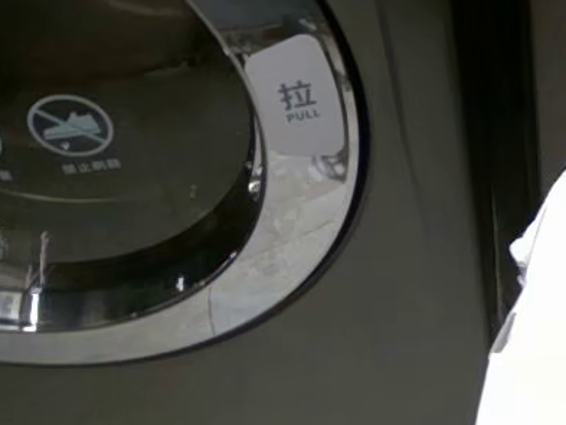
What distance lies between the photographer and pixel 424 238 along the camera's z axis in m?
0.768

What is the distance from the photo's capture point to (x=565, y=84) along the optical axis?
0.625m

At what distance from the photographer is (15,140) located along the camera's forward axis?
709mm

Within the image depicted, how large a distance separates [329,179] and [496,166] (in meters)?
0.144

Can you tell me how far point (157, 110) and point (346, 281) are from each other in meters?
0.222

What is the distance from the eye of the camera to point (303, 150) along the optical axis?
2.244 ft

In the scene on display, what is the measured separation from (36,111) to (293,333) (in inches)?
11.75

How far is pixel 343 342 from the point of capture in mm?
874

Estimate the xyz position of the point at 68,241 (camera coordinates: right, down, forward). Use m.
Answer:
(-0.160, 0.023, 0.800)

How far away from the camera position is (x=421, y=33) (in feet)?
2.027

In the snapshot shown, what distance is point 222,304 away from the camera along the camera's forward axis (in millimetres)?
817

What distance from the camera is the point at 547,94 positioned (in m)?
0.643

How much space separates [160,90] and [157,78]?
0.036 ft

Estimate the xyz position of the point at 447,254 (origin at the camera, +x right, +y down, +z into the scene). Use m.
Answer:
(0.134, 0.034, 0.789)

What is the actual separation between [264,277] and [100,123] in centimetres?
18.1

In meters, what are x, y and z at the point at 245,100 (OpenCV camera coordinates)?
(-0.023, -0.075, 0.662)

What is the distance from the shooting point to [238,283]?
79.7 centimetres

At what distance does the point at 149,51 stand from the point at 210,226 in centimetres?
17.2
